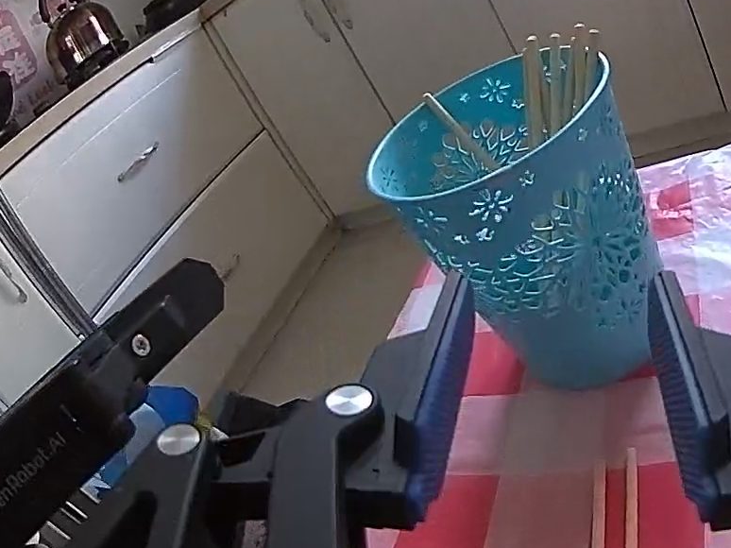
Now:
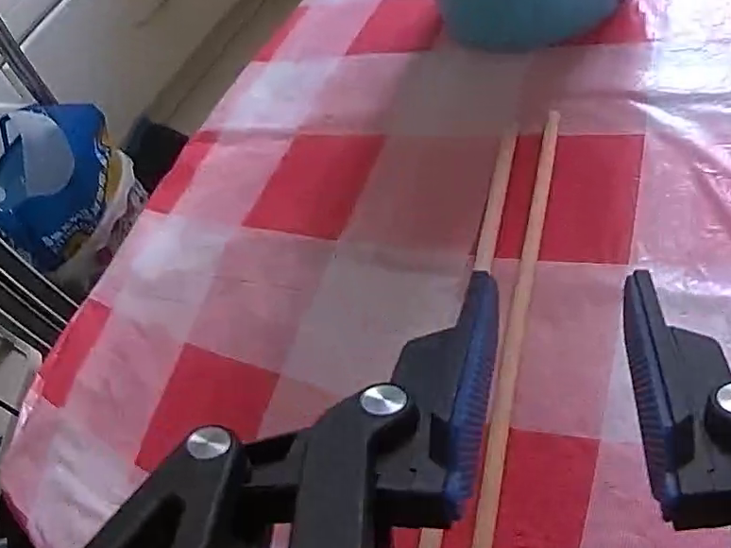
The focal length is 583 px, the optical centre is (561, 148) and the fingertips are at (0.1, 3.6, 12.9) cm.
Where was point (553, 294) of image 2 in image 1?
out of view
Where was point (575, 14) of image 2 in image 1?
[634, 355]
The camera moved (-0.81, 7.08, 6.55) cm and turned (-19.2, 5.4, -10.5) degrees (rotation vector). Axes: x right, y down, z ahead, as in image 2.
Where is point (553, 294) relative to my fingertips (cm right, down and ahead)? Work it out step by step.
Match in image 1: out of view, so can't triangulate
Depth ≈ 17.7 cm
Right of the camera = (x − centre x) × depth / focal length = (553 − 561) × 17.7 / 583 = -0.2 cm
Down from the camera = (y − centre y) × depth / focal length = (294 − 148) × 17.7 / 583 = 4.4 cm
From the fingertips = (right, down, depth) − fingertips = (-0.2, 4.4, 17.7) − (0.1, 3.6, 12.9) = (-0.3, 0.8, 4.8) cm
Between the fingers? no
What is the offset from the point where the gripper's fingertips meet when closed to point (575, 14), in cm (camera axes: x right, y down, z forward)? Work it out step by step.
Match in image 1: (634, 355)
Lens distortion: too large to triangulate
Depth ≈ 25.9 cm
Right of the camera = (x − centre x) × depth / focal length = (575 − 561) × 25.9 / 583 = 0.6 cm
Down from the camera = (y − centre y) × depth / focal length = (14 − 148) × 25.9 / 583 = -6.0 cm
From the fingertips = (right, down, depth) − fingertips = (0.6, -6.0, 25.9) − (0.1, 3.6, 12.9) = (0.5, -9.6, 13.0) cm
Between the fingers? no
